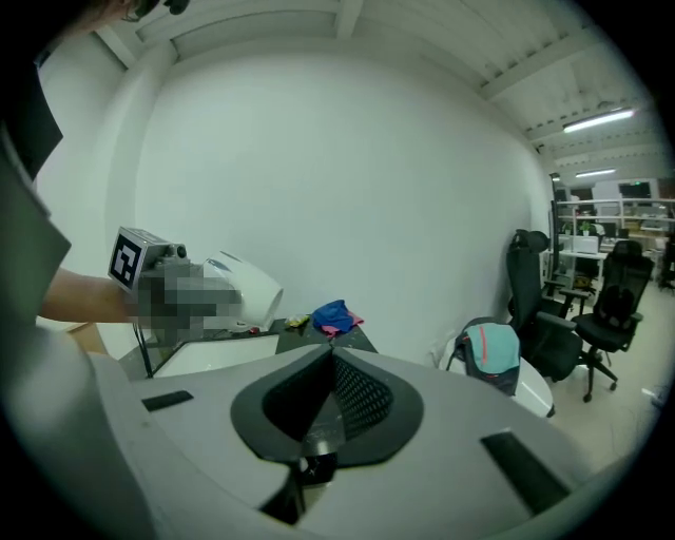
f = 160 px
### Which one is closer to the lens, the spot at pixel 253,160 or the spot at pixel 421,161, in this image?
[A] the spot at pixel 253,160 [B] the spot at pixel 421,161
[A]

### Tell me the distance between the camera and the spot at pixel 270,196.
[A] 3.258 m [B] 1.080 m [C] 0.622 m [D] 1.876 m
[C]

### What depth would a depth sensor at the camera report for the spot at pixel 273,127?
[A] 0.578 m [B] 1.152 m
[A]

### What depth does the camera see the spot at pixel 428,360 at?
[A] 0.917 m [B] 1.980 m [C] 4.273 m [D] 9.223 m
[A]

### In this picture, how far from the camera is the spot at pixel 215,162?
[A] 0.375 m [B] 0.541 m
[B]

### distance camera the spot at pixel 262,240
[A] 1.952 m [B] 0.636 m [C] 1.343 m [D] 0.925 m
[B]

